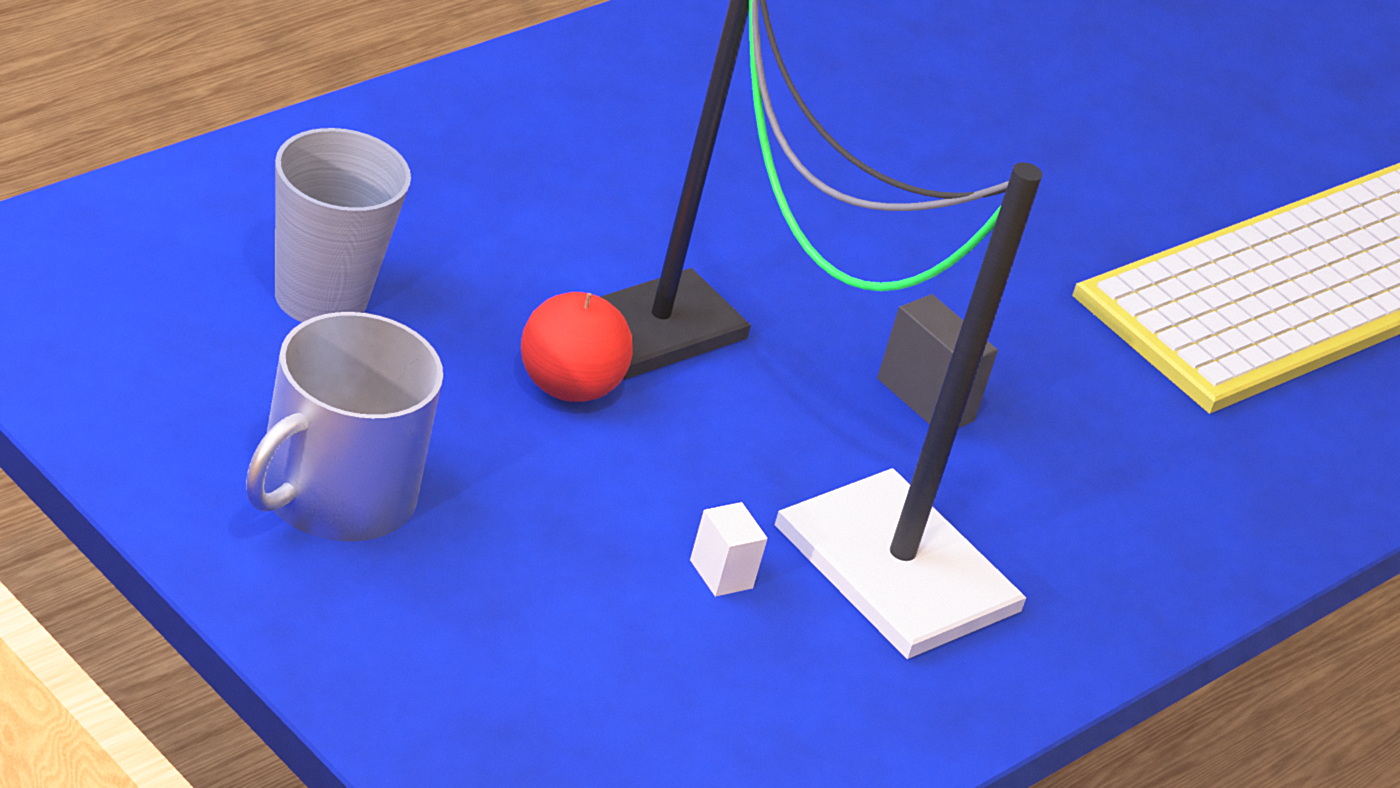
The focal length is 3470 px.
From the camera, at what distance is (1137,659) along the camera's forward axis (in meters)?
2.018

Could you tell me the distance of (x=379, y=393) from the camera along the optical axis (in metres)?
1.998

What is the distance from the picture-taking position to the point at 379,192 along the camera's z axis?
209.6 cm

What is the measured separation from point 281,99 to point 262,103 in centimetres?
2.1

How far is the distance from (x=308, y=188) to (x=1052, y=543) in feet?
1.631

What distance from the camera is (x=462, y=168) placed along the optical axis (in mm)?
2250

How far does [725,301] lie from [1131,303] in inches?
10.94

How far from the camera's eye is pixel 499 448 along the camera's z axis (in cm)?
204.5

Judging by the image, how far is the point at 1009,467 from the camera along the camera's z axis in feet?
6.988

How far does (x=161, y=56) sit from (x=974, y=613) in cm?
157.9

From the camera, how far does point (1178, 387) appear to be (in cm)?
222.8

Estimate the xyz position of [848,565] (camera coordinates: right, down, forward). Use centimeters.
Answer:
(8.6, 9.9, 200.6)

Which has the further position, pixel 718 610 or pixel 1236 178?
pixel 1236 178

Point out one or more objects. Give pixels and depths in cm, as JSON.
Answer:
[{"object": "block", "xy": [728, 549], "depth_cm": 196.2}, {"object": "cup", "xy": [334, 219], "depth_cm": 203.2}]

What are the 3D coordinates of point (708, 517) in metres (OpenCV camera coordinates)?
(0.005, 0.070, 1.977)

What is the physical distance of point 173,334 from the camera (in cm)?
206.4

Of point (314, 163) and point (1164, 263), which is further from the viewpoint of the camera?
point (1164, 263)

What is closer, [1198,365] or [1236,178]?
[1198,365]
